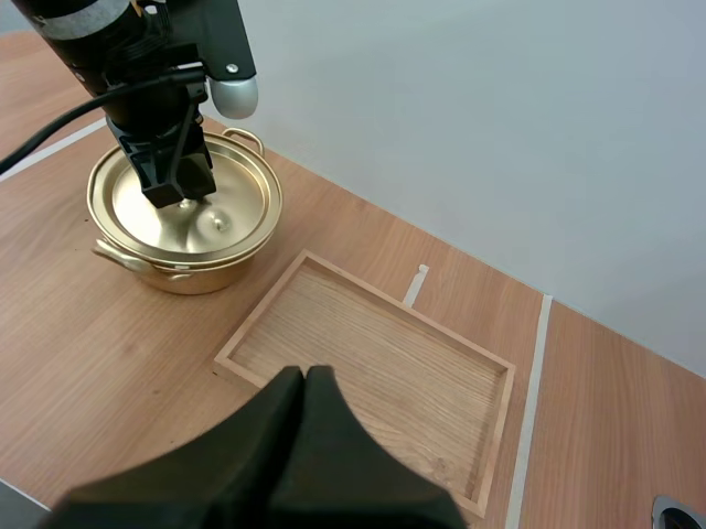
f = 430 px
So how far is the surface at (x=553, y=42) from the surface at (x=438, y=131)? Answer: A string stretched from the surface at (x=553, y=42) to the surface at (x=438, y=131) would measure 13.9 cm.
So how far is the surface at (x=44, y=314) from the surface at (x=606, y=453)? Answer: A string stretched from the surface at (x=44, y=314) to the surface at (x=606, y=453) would measure 56.1 cm.
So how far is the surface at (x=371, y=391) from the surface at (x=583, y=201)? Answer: A string stretched from the surface at (x=371, y=391) to the surface at (x=583, y=201) would measure 30.1 cm.
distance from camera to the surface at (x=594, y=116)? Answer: The range from the camera to the surface at (x=594, y=116) is 39.6 cm.
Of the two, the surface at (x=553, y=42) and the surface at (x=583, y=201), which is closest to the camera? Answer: Comparing the surface at (x=553, y=42) with the surface at (x=583, y=201), the nearer to the camera is the surface at (x=553, y=42).
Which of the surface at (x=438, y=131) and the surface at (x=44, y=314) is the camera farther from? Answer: Depth comparison of the surface at (x=438, y=131) and the surface at (x=44, y=314): the farther is the surface at (x=438, y=131).
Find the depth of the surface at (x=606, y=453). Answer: In this image, the depth of the surface at (x=606, y=453) is roughly 44.0 cm.
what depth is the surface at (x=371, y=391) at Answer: The surface at (x=371, y=391) is at a depth of 40.5 cm.
